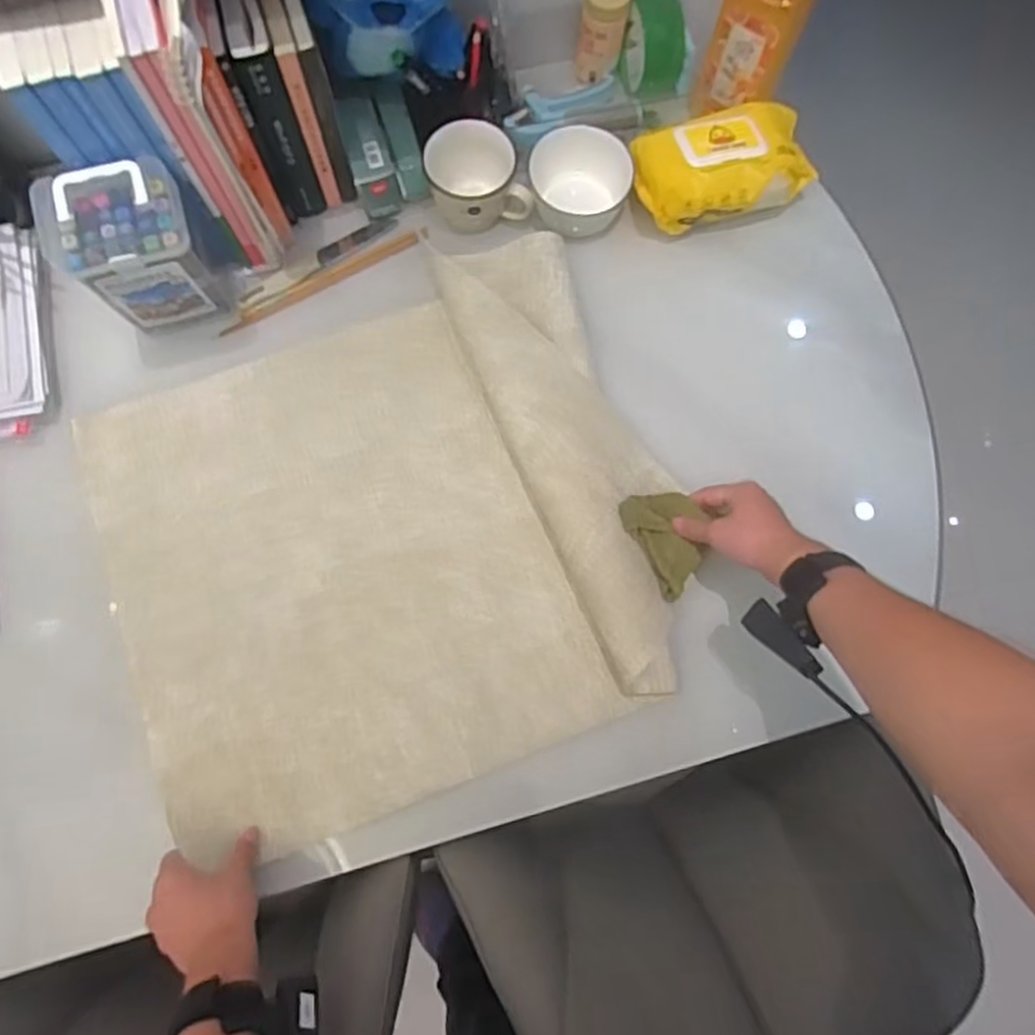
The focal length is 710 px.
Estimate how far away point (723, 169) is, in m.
0.77
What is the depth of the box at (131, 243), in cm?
71.1
